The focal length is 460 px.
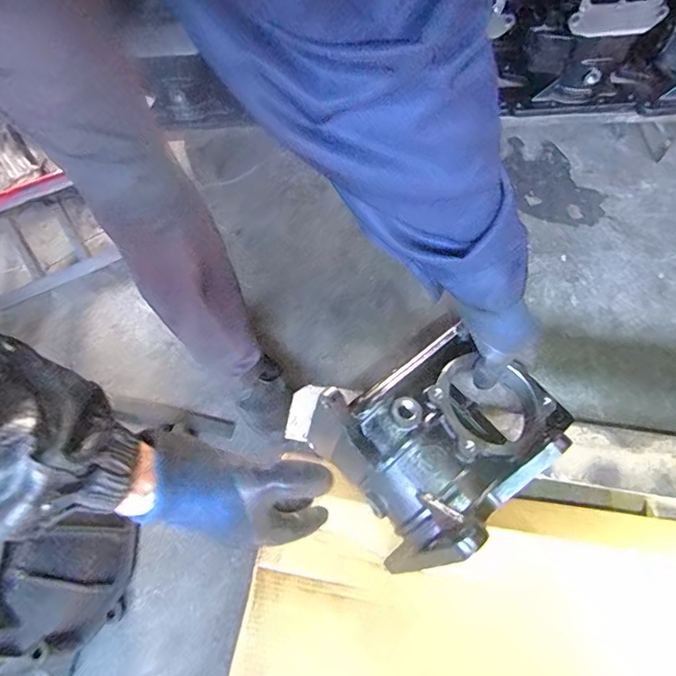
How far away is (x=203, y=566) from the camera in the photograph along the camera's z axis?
2.353 feet

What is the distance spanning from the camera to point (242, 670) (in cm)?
53.0

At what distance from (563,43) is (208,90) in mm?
680

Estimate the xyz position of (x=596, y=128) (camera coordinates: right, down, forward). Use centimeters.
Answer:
(61.2, -49.6, 109.7)

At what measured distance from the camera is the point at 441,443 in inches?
18.30

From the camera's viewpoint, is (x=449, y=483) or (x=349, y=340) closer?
(x=449, y=483)

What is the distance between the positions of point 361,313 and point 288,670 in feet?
1.942

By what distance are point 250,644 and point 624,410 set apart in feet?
2.318

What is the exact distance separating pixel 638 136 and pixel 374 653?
4.007ft

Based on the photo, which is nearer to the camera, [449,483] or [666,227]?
[449,483]

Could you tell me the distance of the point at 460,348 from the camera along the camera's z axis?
1.699ft

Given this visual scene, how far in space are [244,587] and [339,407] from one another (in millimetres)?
422

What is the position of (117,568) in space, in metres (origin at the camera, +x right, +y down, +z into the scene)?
(-0.339, 0.355, 0.712)

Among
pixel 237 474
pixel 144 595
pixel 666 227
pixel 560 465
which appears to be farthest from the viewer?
pixel 666 227

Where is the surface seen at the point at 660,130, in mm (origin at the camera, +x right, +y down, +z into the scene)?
(753, -483, 1080)

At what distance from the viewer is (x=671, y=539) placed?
626 millimetres

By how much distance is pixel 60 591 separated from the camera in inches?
24.27

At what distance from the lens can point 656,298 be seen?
3.045 feet

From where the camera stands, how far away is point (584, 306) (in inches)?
36.32

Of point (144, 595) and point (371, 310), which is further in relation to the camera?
point (371, 310)

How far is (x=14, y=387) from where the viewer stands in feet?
0.835

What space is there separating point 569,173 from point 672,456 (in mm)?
691

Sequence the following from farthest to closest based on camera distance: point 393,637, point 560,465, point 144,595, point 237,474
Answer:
point 144,595 > point 560,465 > point 393,637 > point 237,474
